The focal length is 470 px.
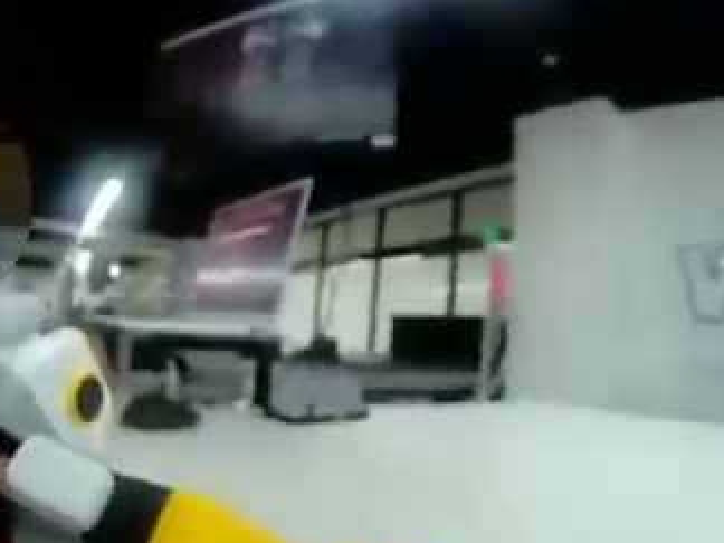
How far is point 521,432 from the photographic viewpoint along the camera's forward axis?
0.732 meters

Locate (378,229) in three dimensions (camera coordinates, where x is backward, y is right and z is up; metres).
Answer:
(-5.335, 0.190, 0.479)

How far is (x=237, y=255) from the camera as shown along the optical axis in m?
0.895

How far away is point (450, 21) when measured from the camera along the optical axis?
9.658 feet

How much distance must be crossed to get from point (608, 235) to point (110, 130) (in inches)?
172.56

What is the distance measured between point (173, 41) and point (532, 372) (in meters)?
3.453

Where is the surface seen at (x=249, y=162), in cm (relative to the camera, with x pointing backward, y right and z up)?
(-84.9, -20.6, 20.6)

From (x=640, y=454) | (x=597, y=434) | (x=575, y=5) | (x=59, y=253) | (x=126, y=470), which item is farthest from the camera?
(x=59, y=253)

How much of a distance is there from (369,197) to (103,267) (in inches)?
123.68

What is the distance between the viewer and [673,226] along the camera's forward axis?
9.862 feet

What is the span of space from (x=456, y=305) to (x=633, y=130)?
7.623 feet

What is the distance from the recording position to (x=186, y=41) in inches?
37.65

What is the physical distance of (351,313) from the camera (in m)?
5.311

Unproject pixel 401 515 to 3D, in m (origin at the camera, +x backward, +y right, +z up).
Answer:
(-0.310, 0.029, -0.175)

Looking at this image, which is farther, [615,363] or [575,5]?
[615,363]

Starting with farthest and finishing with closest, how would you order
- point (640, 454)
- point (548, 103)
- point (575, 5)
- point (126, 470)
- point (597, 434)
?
point (548, 103) → point (575, 5) → point (597, 434) → point (640, 454) → point (126, 470)

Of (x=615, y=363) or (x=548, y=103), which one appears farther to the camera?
(x=548, y=103)

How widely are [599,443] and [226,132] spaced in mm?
867

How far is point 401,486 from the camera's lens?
387 mm

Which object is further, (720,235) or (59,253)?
(59,253)

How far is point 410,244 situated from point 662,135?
9.134 ft

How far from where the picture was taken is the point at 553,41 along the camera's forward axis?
295.0 cm

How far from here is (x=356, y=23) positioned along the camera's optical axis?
81.0 centimetres
